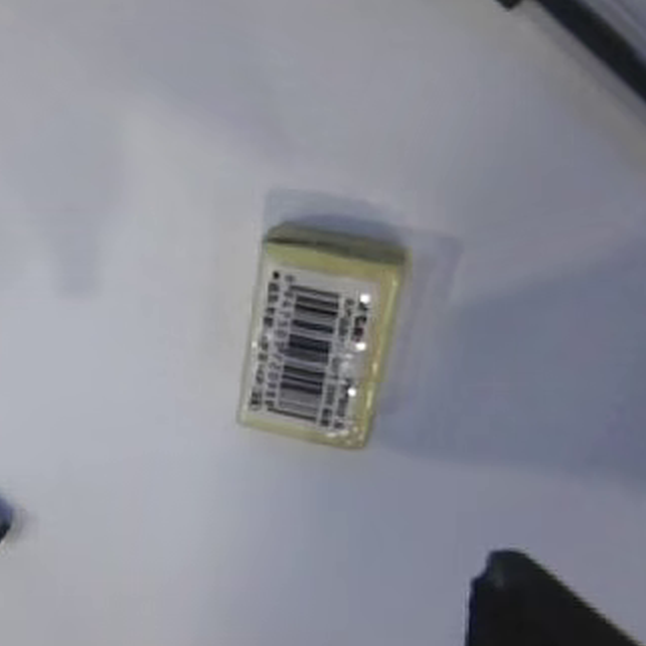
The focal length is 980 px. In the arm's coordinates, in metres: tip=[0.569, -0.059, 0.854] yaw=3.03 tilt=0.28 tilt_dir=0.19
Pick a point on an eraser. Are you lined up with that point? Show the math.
Eraser: pixel (316, 345)
Going straight down, the gripper lands at: (283, 404)
Offset right in the image: about 0.005 m
Offset up in the image: about 0.011 m
Image right, in the arm's axes = (cos(yaw), sin(yaw)) = (cos(3.03), sin(3.03)) = (-0.994, 0.111)
Image up, in the arm's axes = (-sin(yaw), cos(yaw)) = (-0.111, -0.994)
Move = offset right * image right + offset up * image up = 0.005 * (-0.994, 0.111) + 0.011 * (-0.111, -0.994) = (-0.006, -0.010) m
Goal = tip + move = (0.569, -0.059) + (-0.006, -0.010) = (0.563, -0.069) m
Distance to move = sqrt((-0.006)^2 + (-0.010)^2) = 0.012 m
Lined up (within 0.02 m)? 0.012 < 0.02, so yes
